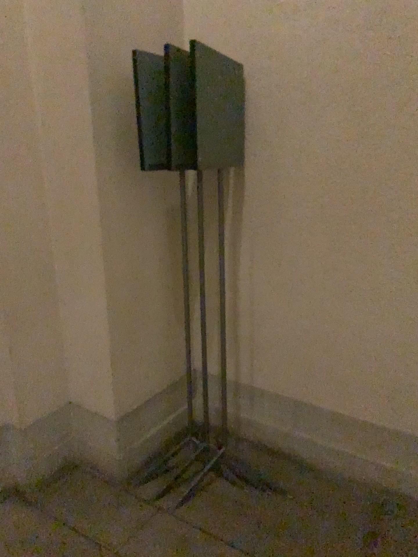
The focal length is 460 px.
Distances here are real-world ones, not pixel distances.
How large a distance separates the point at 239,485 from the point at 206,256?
1.05m

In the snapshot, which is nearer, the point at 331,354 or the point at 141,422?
the point at 331,354

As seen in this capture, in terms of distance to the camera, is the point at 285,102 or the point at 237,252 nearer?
the point at 285,102

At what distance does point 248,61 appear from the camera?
1.92m

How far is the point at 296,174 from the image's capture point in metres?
1.92

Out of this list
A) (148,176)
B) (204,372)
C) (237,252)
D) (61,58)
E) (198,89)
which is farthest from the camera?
(204,372)

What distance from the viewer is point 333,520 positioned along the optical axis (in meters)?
1.88

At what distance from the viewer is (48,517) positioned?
1.91 meters

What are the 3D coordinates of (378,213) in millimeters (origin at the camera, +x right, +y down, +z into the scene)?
(655, -227, 1769)

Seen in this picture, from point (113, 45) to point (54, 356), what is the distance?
4.34ft

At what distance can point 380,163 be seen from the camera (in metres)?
1.72

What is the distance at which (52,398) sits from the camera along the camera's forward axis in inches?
82.8

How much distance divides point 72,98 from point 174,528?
1729 mm

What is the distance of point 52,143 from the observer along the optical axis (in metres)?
1.86

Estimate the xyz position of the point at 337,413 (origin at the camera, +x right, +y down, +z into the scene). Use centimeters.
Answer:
(58, 63, 207)

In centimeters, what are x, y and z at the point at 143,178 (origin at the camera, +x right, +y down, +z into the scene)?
(-28, -41, 201)

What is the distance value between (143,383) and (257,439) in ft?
2.18

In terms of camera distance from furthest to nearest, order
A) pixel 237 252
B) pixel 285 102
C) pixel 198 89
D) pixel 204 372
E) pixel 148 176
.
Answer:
pixel 204 372 → pixel 237 252 → pixel 148 176 → pixel 285 102 → pixel 198 89

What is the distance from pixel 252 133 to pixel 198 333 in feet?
3.30

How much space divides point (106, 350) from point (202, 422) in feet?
2.67

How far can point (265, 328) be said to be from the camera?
2.19 meters

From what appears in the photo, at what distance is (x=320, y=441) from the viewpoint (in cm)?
215

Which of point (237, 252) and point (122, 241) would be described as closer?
point (122, 241)
